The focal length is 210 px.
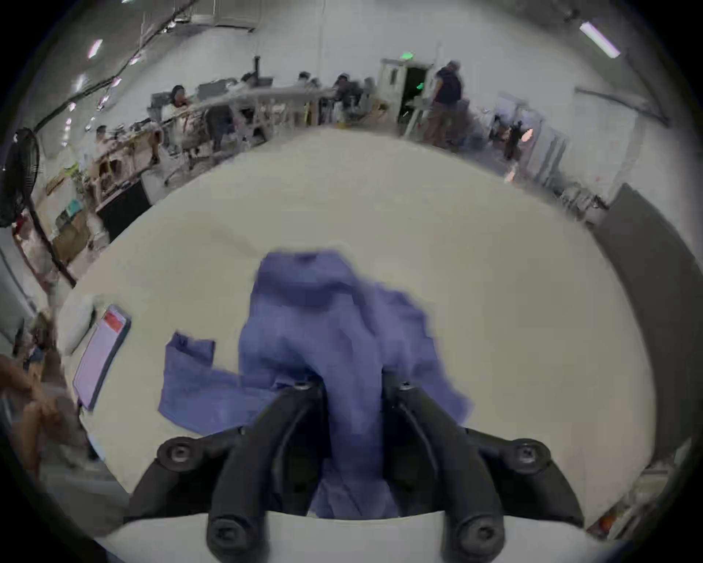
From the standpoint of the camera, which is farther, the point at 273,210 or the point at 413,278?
the point at 273,210

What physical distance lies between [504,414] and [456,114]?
4.251 meters

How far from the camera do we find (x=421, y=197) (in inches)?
21.62

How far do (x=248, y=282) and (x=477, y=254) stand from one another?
43.4 centimetres

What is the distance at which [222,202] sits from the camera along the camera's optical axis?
0.456m

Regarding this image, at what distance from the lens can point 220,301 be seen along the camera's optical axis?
0.846ft

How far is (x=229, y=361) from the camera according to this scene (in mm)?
196

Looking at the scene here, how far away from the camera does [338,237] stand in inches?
14.76

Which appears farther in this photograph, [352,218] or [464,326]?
[352,218]

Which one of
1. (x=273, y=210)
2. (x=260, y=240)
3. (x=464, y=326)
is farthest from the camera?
(x=273, y=210)

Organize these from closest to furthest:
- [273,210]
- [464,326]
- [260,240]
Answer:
1. [464,326]
2. [260,240]
3. [273,210]

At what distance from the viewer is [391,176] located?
64.7 centimetres

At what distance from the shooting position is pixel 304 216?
418mm

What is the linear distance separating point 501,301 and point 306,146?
105.2 centimetres

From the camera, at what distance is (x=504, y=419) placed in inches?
6.88

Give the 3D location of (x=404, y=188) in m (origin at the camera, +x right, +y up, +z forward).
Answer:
(0.157, 0.281, 0.575)

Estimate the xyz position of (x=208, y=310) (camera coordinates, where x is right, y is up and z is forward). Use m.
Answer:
(-0.200, -0.039, 0.246)

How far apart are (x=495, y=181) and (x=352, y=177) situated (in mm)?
867

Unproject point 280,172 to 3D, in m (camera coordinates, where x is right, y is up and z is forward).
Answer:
(-0.236, 0.364, 0.606)

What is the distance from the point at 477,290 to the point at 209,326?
0.415m

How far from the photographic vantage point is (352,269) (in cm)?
31.0

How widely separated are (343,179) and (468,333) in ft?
1.779
